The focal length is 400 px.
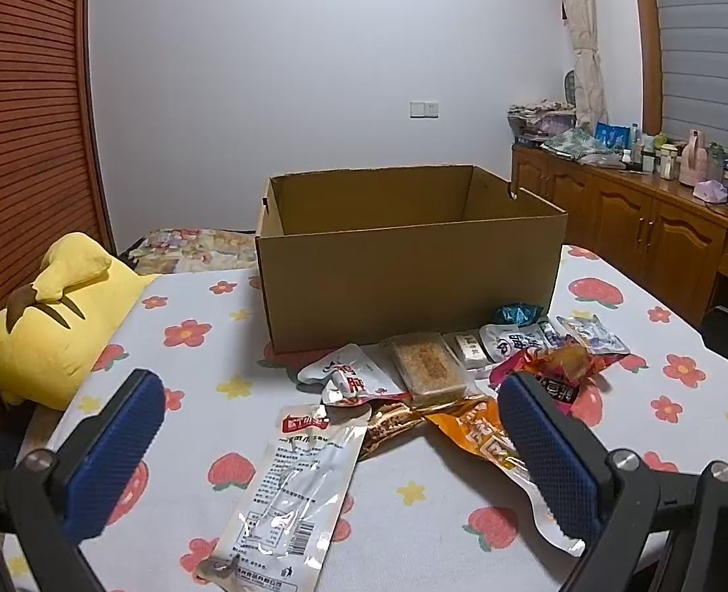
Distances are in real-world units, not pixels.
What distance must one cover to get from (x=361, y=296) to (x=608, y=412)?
24.9cm

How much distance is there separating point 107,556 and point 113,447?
0.666 ft

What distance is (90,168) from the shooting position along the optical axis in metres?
1.019

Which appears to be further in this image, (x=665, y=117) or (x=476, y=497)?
(x=665, y=117)

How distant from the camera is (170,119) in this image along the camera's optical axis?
6.057ft

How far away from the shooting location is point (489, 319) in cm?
40.9

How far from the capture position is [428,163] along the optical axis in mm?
2233

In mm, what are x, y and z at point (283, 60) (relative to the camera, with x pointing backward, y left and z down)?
(-1817, 408, -1231)

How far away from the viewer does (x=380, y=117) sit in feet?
6.757

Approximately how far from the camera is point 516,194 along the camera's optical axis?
47.0 cm

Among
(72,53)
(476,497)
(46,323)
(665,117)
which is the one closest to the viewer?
(476,497)

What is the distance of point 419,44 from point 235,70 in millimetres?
1023

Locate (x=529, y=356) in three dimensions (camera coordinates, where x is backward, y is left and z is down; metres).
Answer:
(-0.338, -0.150, 0.056)

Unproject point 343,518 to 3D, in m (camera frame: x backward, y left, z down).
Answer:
(-0.229, 0.010, 0.143)

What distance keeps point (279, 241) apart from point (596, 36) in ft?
7.772

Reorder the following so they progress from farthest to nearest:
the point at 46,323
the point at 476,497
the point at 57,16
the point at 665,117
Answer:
the point at 665,117 → the point at 57,16 → the point at 46,323 → the point at 476,497

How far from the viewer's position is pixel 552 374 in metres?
0.310

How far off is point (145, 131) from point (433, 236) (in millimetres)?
2135

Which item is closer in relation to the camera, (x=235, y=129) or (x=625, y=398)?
(x=625, y=398)

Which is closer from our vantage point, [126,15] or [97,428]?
[97,428]

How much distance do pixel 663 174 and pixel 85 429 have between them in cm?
202.9

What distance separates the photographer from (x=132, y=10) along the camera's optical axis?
1.493 metres

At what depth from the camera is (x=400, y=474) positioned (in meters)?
0.260
